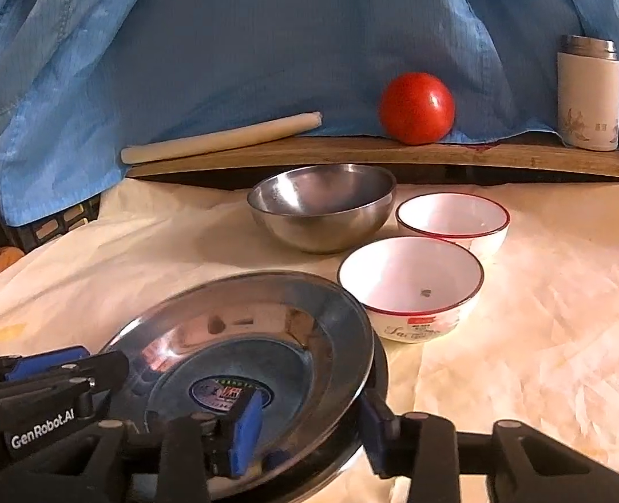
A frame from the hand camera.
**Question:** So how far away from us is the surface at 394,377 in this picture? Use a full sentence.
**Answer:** In camera coordinates, the surface at 394,377 has a depth of 22 cm.

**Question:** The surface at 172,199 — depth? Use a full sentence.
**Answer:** From the look of it, the surface at 172,199 is 49 cm from the camera.

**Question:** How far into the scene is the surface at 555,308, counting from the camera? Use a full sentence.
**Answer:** The estimated depth of the surface at 555,308 from the camera is 24 cm.

